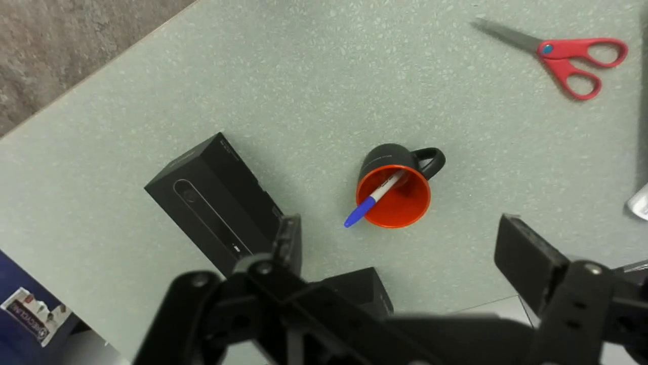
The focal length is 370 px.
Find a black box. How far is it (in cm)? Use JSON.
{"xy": [205, 190], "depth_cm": 48.4}
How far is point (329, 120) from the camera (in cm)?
50.0
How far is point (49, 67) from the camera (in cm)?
134.6
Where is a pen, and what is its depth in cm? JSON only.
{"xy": [367, 204], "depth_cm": 44.9}
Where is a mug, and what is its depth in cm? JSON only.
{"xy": [399, 209], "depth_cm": 49.0}
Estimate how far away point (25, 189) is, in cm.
61.7
